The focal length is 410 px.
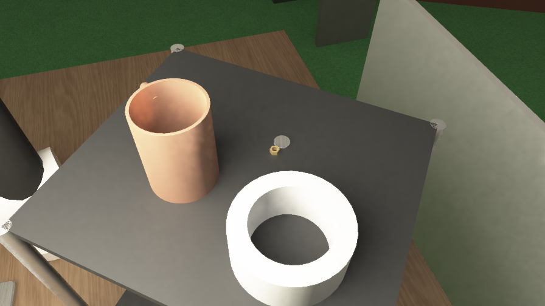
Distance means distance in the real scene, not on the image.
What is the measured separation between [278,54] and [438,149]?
51.1 centimetres

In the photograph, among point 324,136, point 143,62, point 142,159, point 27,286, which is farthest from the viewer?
point 143,62

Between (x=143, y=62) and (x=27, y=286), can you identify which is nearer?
(x=27, y=286)

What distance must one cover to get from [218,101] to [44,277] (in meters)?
0.284

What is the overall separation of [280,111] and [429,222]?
924 mm

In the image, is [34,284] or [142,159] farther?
[34,284]

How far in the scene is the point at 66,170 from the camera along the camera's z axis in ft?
1.420

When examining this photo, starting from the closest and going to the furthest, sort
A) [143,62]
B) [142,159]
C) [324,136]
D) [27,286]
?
[142,159]
[324,136]
[27,286]
[143,62]

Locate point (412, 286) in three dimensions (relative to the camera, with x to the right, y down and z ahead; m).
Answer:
(0.238, 0.227, 0.691)

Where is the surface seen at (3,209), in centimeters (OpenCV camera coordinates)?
(-39.8, 8.4, 60.2)

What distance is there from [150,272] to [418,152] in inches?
12.17

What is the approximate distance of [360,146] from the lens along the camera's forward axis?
46.4 cm

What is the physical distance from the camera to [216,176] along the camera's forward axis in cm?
41.9

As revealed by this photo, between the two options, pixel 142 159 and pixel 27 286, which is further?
pixel 27 286

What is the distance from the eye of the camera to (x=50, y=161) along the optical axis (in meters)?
0.634

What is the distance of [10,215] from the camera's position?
0.607 meters

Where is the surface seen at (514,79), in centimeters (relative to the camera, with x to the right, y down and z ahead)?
(149.5, -45.2, 250.8)

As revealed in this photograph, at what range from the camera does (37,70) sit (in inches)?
97.29

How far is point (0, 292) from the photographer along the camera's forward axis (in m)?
0.658

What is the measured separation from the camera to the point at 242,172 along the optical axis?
17.17 inches

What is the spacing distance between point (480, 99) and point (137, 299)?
82.4 cm

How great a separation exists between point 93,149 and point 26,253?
125 mm

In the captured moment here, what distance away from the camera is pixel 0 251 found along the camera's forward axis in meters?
0.717
